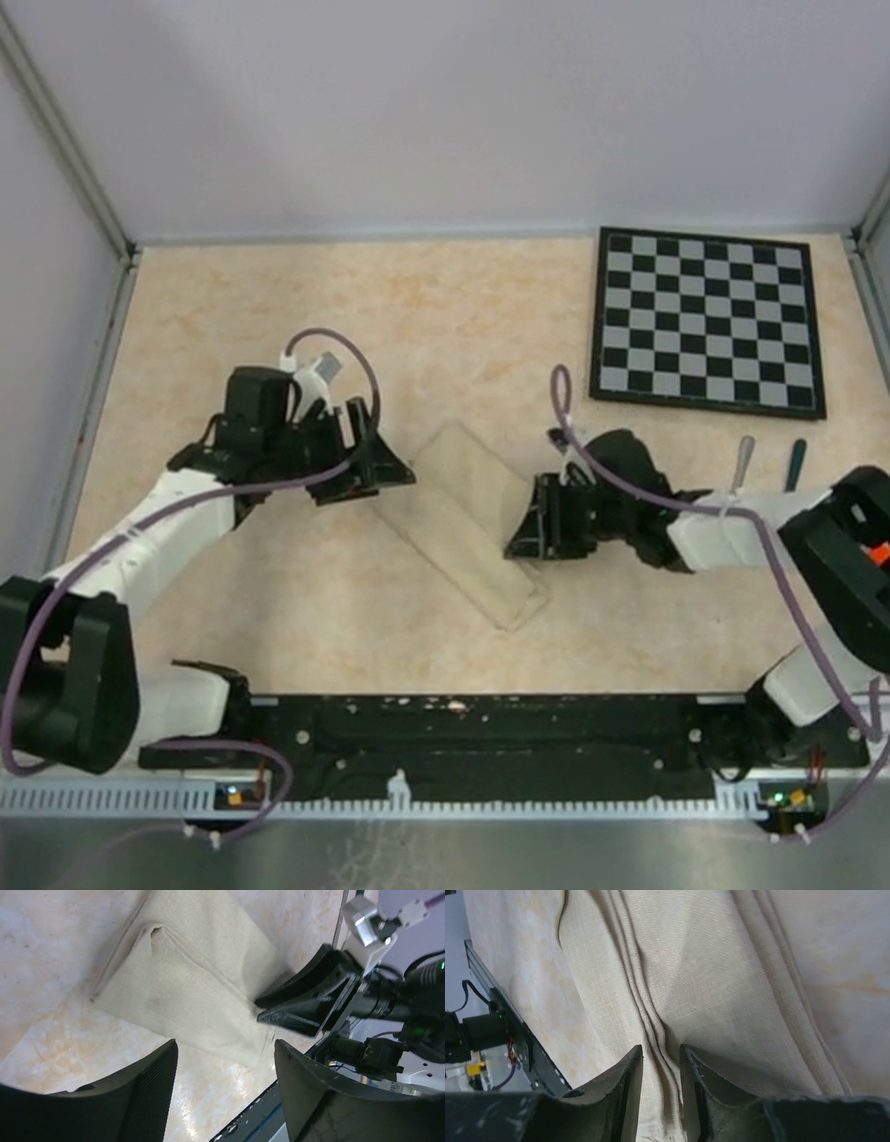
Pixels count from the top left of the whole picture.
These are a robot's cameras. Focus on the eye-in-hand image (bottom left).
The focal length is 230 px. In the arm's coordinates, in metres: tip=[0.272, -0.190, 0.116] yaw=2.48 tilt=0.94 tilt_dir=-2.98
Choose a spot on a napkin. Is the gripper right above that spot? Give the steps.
Napkin: at (194, 984)
Where the gripper would land: (153, 1017)
Error right in the picture ≈ 0.049 m
Error up in the picture ≈ 0.029 m
Picture right, in the arm's axes = (cos(yaw), sin(yaw)) = (cos(2.48), sin(2.48)) = (-0.789, 0.614)
Picture up, in the arm's axes = (-sin(yaw), cos(yaw)) = (-0.614, -0.789)
Move = error right · picture right + error up · picture up = 0.049 · (-0.789, 0.614) + 0.029 · (-0.614, -0.789) = (-0.056, 0.007) m
New position = tip + move = (0.272, -0.190) + (-0.056, 0.007) = (0.216, -0.183) m
Distance to move = √((-0.056)² + 0.007²) = 0.056 m
Lined up (within 0.02 m)? 0.056 ≥ 0.02, so no
